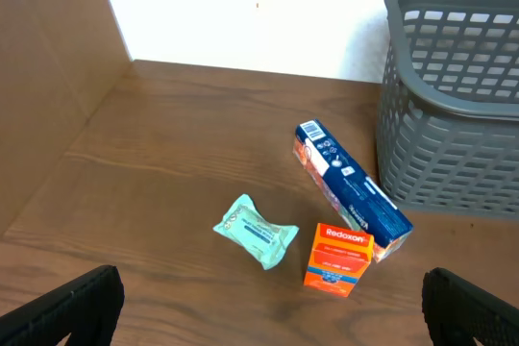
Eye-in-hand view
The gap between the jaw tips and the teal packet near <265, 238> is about forty centimetres.
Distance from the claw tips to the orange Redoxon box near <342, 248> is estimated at twenty-nine centimetres.
